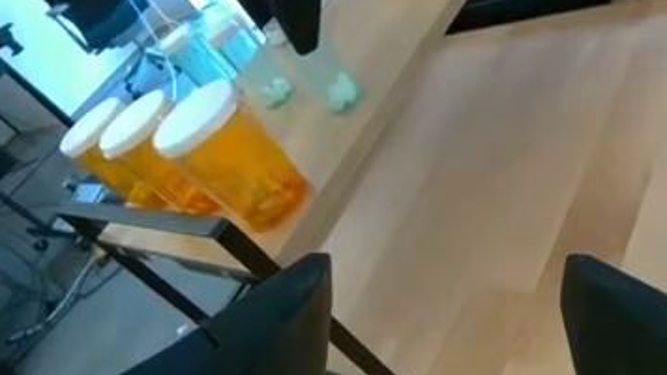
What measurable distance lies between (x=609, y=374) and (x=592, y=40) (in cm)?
48.5

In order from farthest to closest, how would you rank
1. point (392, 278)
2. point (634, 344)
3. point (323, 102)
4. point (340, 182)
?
point (392, 278), point (323, 102), point (340, 182), point (634, 344)

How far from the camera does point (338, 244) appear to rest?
52.1cm

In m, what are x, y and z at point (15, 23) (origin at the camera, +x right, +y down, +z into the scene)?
(-1.895, -0.984, 3.806)

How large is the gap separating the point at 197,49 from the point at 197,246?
174 millimetres

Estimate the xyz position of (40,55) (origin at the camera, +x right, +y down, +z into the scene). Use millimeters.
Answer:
(-1802, -817, 3913)

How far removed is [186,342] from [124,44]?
14.095ft

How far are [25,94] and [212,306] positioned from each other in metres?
3.856

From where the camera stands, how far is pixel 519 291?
1.234 ft

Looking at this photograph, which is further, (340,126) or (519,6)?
(519,6)

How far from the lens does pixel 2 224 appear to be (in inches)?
138.69

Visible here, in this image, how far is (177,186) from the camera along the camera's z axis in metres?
0.344

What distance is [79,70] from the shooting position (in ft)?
13.270

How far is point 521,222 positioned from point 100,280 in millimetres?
2913

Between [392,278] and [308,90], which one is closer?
[308,90]

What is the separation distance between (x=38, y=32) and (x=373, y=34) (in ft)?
13.199

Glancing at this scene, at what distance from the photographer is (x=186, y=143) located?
278 mm

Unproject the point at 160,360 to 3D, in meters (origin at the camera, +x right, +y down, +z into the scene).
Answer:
(-0.019, 0.020, 0.070)

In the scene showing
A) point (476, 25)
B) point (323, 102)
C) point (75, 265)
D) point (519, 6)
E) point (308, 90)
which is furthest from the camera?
point (75, 265)

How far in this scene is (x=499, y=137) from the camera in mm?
490

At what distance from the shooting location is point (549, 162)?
43.7cm

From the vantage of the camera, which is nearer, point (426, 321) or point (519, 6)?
point (426, 321)

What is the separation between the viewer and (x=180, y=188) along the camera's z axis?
345 millimetres
